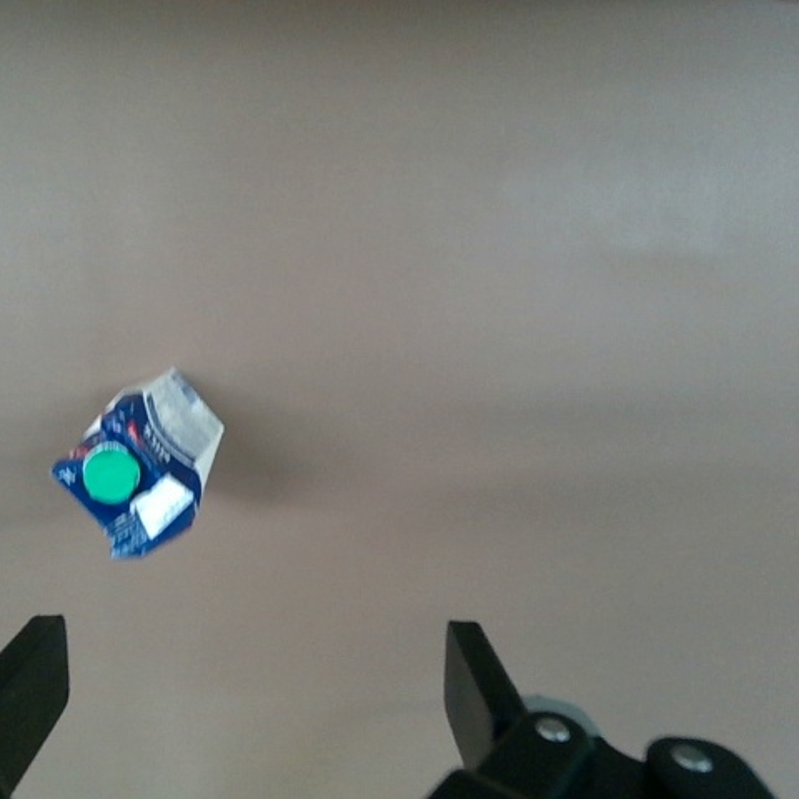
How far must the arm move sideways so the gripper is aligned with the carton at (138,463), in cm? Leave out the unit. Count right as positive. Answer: -8.7
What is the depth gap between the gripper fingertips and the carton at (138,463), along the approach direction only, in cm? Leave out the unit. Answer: 22.6
